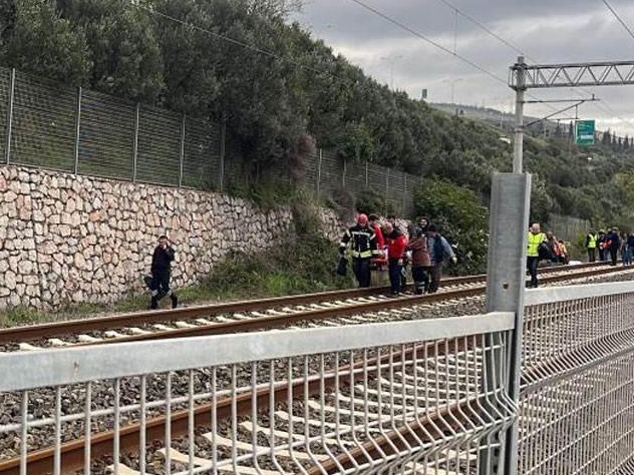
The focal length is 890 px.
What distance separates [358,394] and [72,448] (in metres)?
1.53

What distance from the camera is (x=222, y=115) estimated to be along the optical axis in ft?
79.0

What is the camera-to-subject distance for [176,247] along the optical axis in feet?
68.1

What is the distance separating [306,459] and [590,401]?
3005 millimetres

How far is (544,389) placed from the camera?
14.8ft

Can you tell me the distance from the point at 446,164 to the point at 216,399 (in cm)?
4142

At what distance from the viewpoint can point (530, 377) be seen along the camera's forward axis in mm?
4332

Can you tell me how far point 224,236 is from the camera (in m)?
22.7

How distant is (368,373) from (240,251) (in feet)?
65.7

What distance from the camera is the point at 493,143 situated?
234 ft

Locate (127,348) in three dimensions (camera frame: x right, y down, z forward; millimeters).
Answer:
(-438, 257, 2039)

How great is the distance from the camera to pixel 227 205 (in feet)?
76.2

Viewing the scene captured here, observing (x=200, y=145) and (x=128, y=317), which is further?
(x=200, y=145)

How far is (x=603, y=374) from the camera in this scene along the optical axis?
5.80 m

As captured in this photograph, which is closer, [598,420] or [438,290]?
[598,420]

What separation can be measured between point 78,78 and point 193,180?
14.3 feet

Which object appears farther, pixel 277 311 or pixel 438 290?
pixel 438 290

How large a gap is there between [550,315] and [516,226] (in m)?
0.97

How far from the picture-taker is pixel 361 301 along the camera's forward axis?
18120mm

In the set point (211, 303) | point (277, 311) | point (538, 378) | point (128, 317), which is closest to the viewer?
point (538, 378)

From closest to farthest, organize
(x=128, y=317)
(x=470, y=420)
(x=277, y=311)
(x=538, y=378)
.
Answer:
1. (x=470, y=420)
2. (x=538, y=378)
3. (x=128, y=317)
4. (x=277, y=311)

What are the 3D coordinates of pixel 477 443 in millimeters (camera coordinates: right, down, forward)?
(660, 852, 3698)

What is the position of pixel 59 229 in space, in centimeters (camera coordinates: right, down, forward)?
(-514, -15, 1751)
